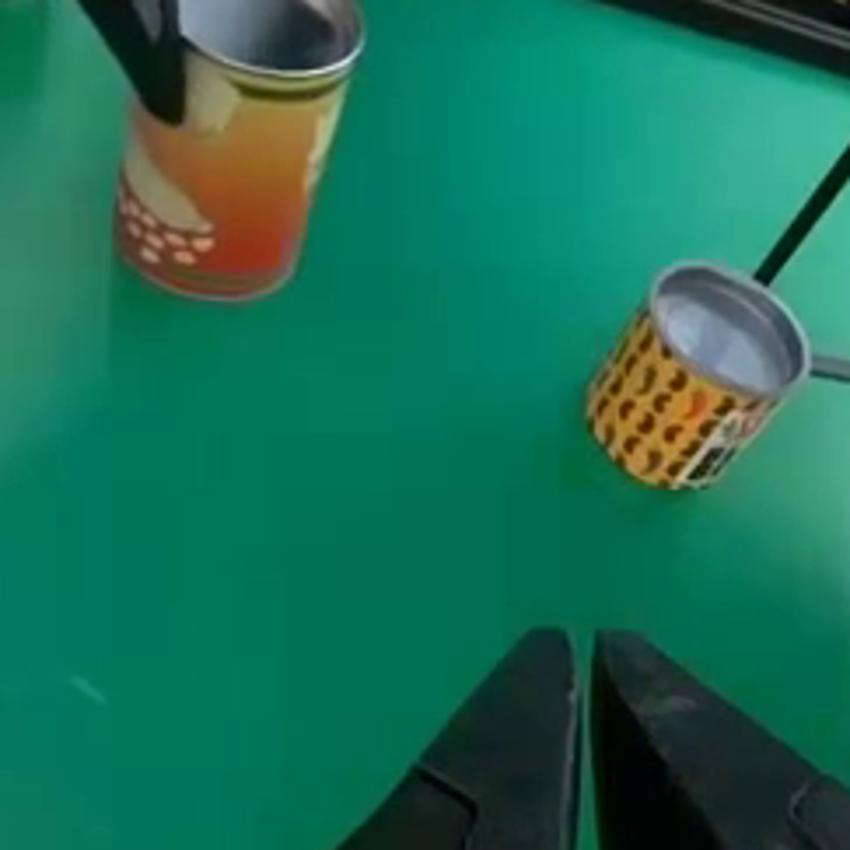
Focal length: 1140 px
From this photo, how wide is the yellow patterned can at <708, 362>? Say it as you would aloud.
Six centimetres.

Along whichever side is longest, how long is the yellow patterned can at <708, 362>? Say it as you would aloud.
Nine centimetres.

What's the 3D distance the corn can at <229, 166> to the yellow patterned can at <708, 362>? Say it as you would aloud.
Eighteen centimetres.

